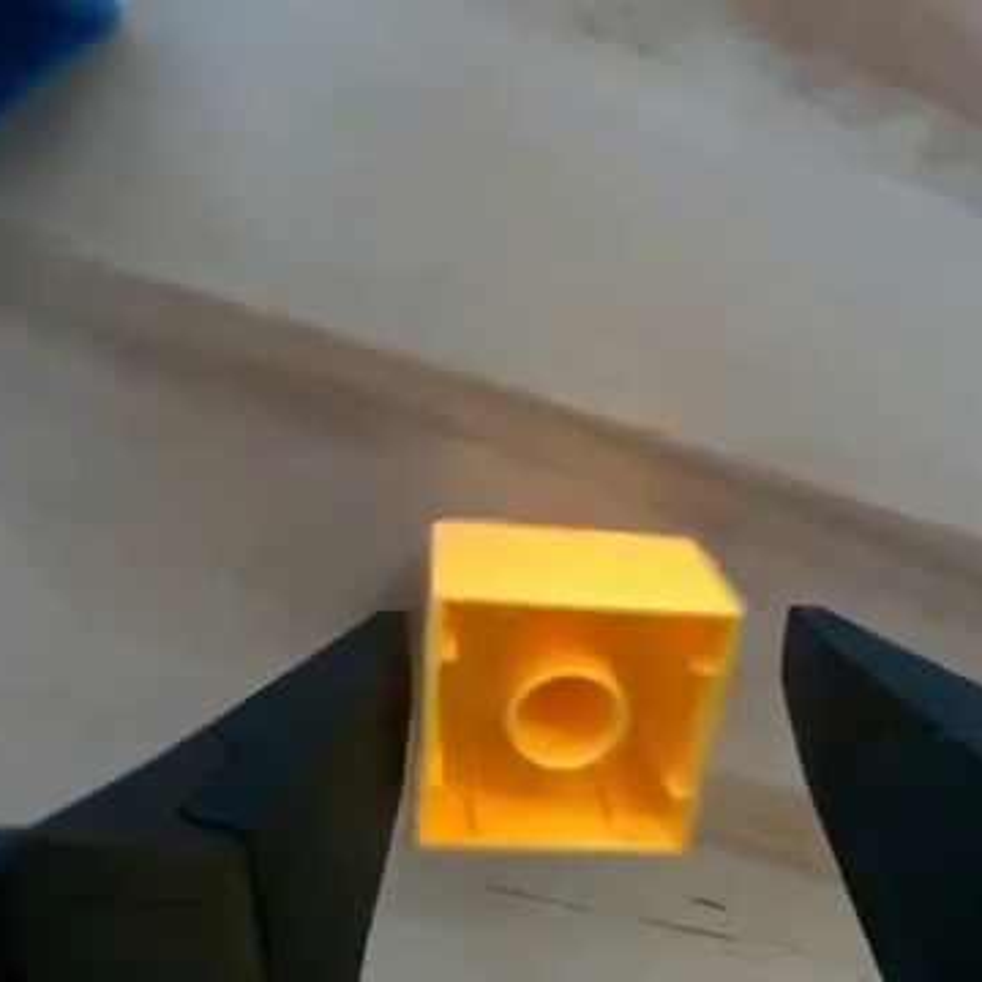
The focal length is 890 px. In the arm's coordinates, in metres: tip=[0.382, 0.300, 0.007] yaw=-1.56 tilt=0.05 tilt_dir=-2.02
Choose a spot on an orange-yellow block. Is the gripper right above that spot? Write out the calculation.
Orange-yellow block: at (582, 617)
Where the gripper would land: (606, 644)
Offset right in the image ≈ -0.006 m
Offset up in the image ≈ 0.012 m
Image right, in the arm's axes = (cos(yaw), sin(yaw)) = (cos(-1.56), sin(-1.56)) = (0.011, -1.000)
Image up, in the arm's axes = (-sin(yaw), cos(yaw)) = (1.000, 0.011)
Move = offset right × image right + offset up × image up = -0.006 × (0.011, -1.000) + 0.012 × (1.000, 0.011) = (0.012, 0.006) m
New position = tip + move = (0.382, 0.300) + (0.012, 0.006) = (0.394, 0.306) m
Length of the move = √(0.012² + 0.006²) = 0.013 m
Lined up (within 0.02 m)? 0.013 < 0.02, so yes
